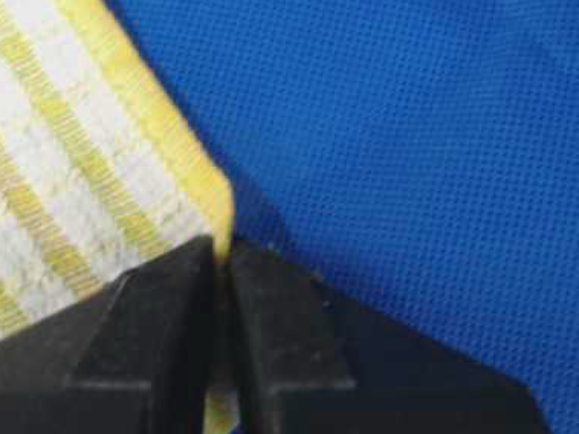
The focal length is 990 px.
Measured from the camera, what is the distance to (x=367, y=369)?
94 mm

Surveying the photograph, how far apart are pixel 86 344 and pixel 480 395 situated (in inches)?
1.52

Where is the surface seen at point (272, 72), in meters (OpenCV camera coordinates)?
(-0.003, -0.026, 0.181)

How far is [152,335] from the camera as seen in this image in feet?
0.337

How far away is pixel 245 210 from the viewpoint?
0.571 ft

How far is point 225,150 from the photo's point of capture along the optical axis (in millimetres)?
177

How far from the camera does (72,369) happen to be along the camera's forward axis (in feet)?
0.299

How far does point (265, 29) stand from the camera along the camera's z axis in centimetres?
18.3

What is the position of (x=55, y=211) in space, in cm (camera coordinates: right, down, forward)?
(-3.9, -0.1, 16.4)

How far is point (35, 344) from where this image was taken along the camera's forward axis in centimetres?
9.8

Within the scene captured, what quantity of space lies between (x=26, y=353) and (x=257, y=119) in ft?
0.301

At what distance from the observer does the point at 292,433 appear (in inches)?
3.30

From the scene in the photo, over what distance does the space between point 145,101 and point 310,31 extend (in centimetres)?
3.4

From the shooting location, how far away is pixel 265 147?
177 mm

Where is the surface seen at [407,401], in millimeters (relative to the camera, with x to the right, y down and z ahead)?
(10, 16, 86)
